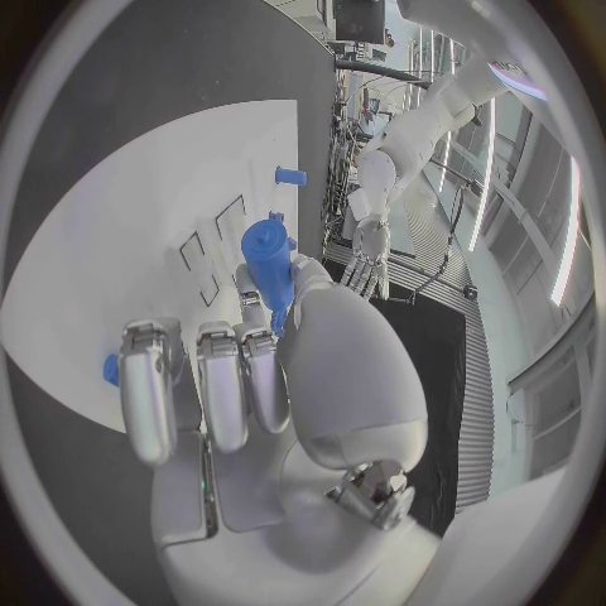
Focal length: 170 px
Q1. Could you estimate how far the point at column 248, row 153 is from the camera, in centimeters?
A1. 15.2 centimeters

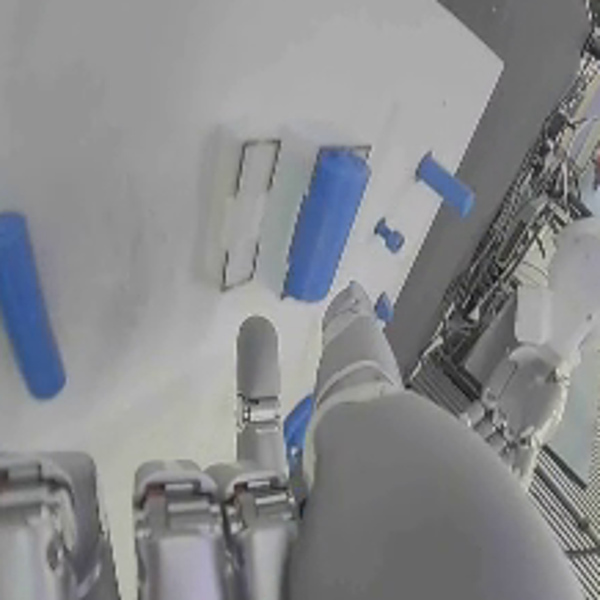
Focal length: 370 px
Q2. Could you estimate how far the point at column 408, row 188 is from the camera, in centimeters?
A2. 27.2 centimeters

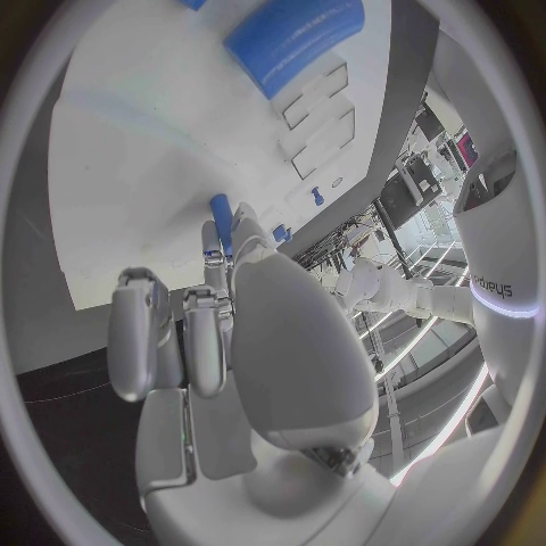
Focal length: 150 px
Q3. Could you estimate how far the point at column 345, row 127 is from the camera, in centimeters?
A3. 10.3 centimeters

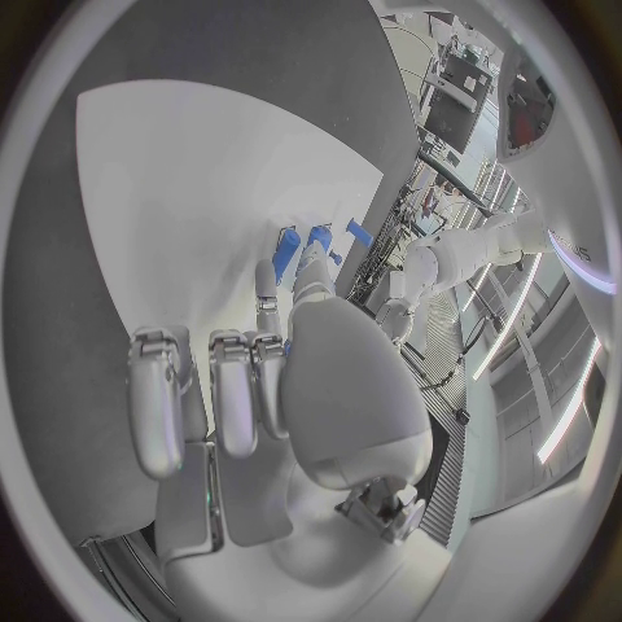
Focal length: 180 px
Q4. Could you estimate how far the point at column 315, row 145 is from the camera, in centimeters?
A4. 11.8 centimeters

